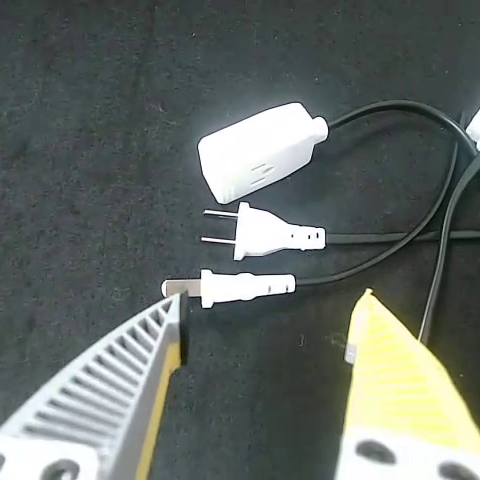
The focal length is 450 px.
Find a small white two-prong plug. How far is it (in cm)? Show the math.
Position in the image: (262, 234)
Edge pixels: (259, 209), (266, 254)
Size in the image = sqrt((266 - 259)^2 + (254 - 209)^2) = 46 px
Physical size: about 2.0 cm
Depth = focal length * physical size / size in the image = 450 * 2.0 / 46 = 19.6 cm
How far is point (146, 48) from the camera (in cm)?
24.7
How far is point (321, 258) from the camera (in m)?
0.20
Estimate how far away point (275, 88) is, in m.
0.23
